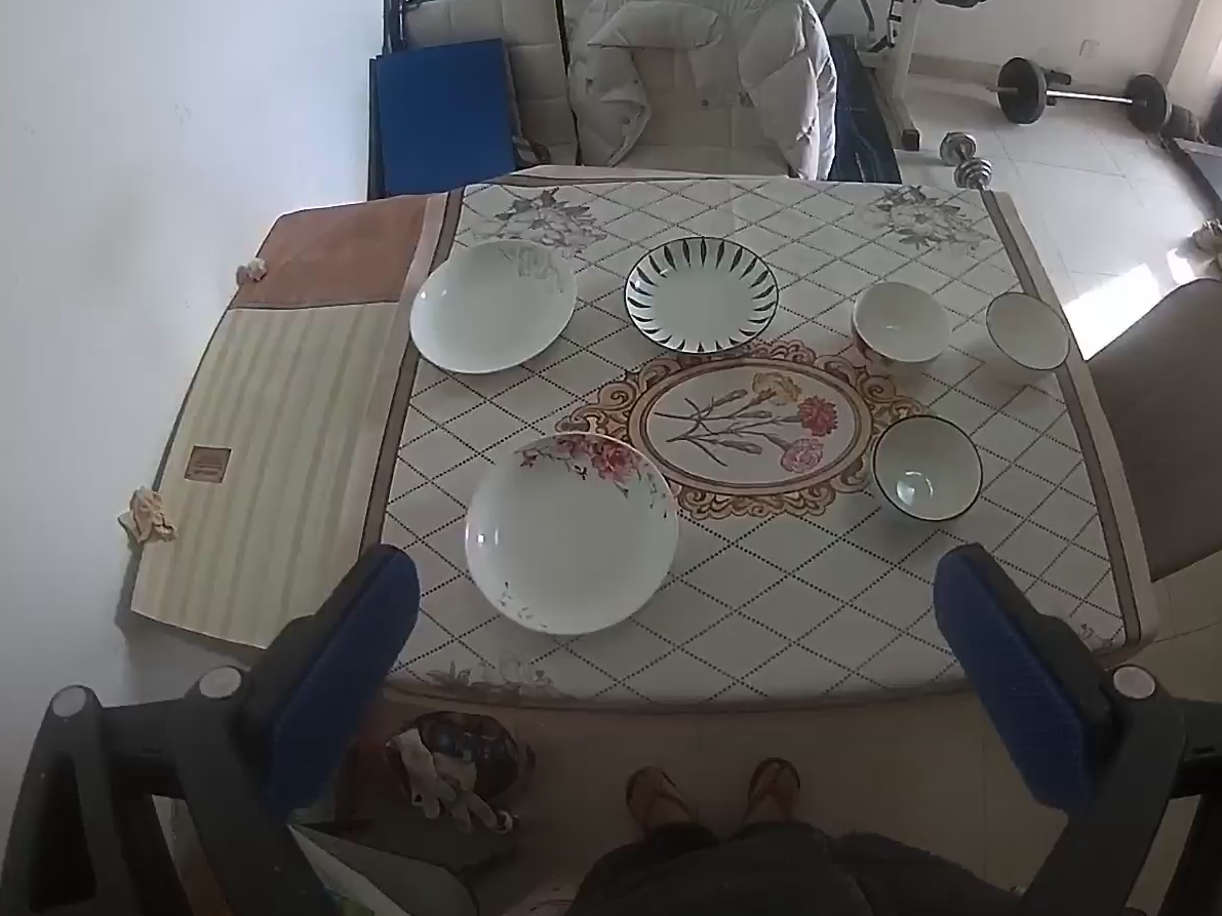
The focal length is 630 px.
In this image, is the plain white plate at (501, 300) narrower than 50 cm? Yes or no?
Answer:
Yes
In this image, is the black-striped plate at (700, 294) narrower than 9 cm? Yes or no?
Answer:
No
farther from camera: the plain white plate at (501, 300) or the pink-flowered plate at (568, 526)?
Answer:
The plain white plate
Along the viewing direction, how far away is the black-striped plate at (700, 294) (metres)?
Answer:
About 0.776 m
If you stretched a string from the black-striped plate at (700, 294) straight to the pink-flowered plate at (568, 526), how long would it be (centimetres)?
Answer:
About 32.9 cm
